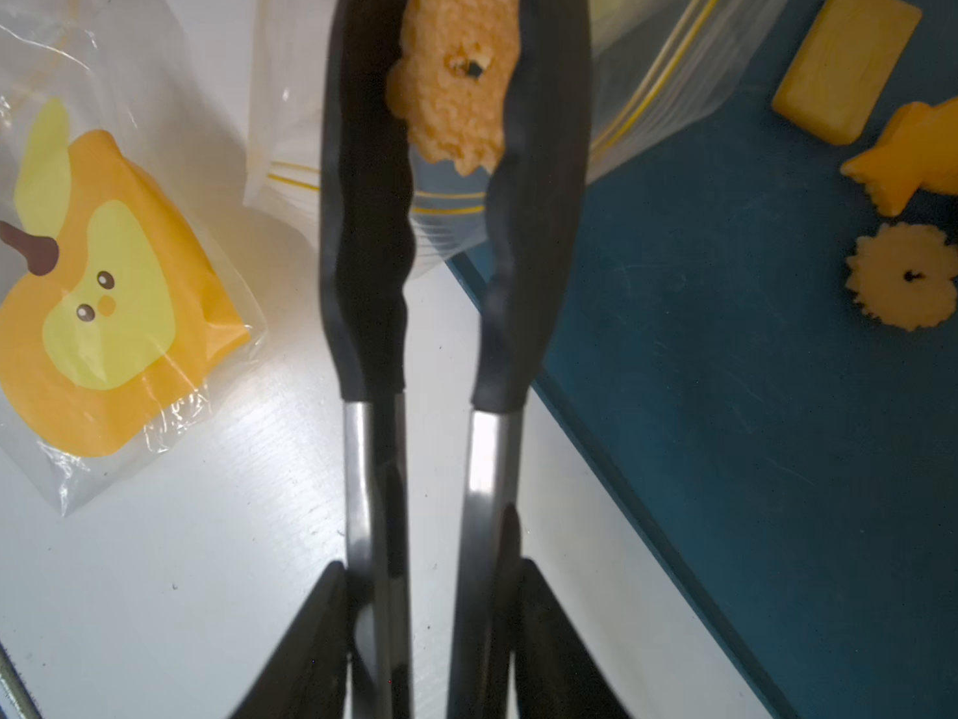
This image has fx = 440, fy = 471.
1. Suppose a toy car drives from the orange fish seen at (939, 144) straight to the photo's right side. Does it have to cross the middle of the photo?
no
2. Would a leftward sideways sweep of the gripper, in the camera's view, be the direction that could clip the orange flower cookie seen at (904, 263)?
no
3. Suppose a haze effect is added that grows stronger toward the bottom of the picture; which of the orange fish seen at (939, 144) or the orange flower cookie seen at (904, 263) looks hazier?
the orange flower cookie
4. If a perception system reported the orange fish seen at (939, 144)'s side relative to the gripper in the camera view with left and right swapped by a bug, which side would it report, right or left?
left
